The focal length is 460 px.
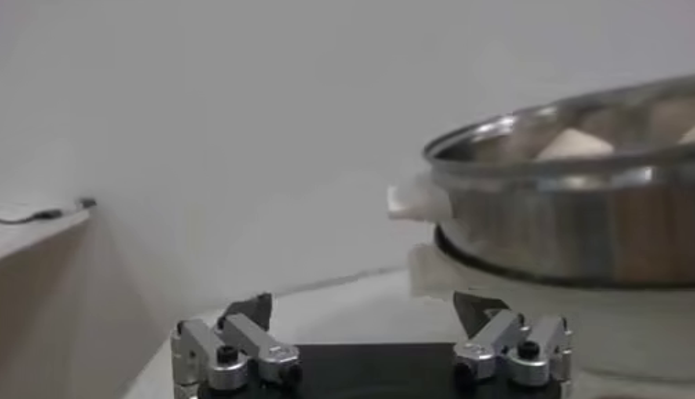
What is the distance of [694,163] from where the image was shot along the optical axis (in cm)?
20.6

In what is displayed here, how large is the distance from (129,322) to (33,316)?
6.12 inches

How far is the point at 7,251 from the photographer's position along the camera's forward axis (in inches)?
20.55

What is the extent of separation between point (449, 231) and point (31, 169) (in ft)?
2.145

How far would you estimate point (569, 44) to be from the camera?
63.4 centimetres

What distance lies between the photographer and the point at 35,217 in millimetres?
623

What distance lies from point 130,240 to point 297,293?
0.897 ft

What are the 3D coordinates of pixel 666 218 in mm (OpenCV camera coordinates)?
(152, 9, 216)

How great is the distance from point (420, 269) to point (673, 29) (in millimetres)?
558

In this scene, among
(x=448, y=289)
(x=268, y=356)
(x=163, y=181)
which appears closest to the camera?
(x=268, y=356)

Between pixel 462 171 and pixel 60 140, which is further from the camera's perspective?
pixel 60 140

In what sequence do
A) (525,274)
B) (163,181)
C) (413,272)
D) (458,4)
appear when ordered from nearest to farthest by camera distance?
(525,274) < (413,272) < (458,4) < (163,181)

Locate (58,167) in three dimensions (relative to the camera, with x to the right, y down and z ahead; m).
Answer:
(-0.437, -0.048, 0.674)

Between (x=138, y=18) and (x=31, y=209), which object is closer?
(x=138, y=18)

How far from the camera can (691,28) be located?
2.069 ft

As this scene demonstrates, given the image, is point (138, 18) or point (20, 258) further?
point (20, 258)

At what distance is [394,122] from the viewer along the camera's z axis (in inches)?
25.95

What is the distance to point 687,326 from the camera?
9.01 inches

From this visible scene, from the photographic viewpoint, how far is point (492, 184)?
0.882 ft

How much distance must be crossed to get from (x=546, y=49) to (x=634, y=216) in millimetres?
487

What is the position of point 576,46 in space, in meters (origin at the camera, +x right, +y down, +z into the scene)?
(0.321, -0.214, 0.634)

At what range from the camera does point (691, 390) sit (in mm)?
240

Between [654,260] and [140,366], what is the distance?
76.1 centimetres
